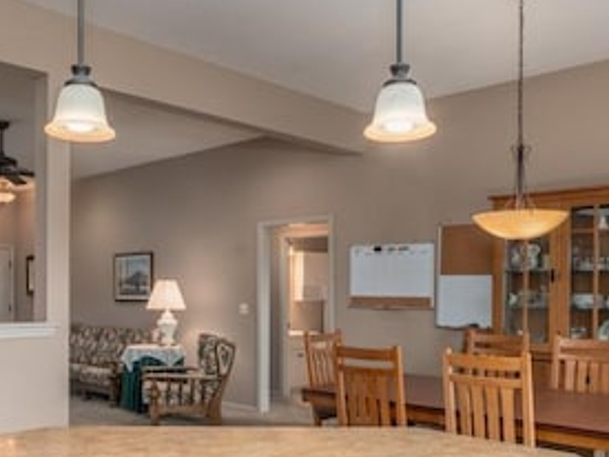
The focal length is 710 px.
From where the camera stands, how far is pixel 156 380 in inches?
248

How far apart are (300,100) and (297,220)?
1.49 metres

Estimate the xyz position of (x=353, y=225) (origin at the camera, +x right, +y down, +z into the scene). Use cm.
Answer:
(41, -1, 640)

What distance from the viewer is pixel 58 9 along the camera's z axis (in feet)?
12.9

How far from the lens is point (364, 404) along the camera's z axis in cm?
342

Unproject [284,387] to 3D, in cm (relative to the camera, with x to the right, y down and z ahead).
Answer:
(-25, 184, 802)

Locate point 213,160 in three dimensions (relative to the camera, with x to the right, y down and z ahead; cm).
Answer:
(-100, -71, 764)

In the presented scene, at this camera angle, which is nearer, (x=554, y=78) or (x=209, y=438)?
(x=209, y=438)

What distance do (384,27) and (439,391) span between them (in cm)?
213

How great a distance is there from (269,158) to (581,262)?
3.27 metres

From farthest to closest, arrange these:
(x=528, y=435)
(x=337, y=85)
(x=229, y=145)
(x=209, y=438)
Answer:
(x=229, y=145) → (x=337, y=85) → (x=528, y=435) → (x=209, y=438)

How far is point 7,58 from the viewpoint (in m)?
3.72

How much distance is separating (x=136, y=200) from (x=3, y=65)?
477cm

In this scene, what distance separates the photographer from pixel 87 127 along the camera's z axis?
2.22 m

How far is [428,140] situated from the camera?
19.5 feet

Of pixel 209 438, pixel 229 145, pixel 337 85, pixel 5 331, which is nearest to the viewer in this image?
pixel 209 438

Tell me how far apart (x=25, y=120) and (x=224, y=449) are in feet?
16.8

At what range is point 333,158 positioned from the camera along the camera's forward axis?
6597mm

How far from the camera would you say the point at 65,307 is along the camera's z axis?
3.91 metres

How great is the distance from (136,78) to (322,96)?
1.83 metres

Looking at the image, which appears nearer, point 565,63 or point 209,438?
point 209,438

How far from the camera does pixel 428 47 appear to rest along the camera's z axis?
476cm

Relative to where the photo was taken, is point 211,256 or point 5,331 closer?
point 5,331
